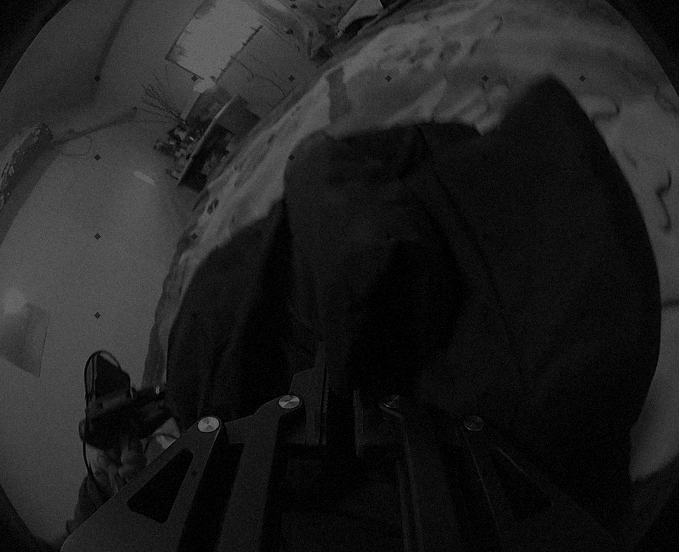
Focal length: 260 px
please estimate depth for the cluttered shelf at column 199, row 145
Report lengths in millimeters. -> About 1479 mm
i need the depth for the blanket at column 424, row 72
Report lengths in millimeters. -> About 277 mm
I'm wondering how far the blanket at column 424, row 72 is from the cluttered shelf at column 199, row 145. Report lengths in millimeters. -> About 1762 mm
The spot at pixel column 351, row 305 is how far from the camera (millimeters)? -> About 87 mm
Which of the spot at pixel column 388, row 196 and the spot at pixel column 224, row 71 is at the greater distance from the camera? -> The spot at pixel column 224, row 71
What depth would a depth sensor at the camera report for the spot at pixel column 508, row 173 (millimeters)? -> About 90 mm
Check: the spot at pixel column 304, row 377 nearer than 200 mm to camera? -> Yes
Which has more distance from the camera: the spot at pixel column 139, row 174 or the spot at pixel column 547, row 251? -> The spot at pixel column 139, row 174
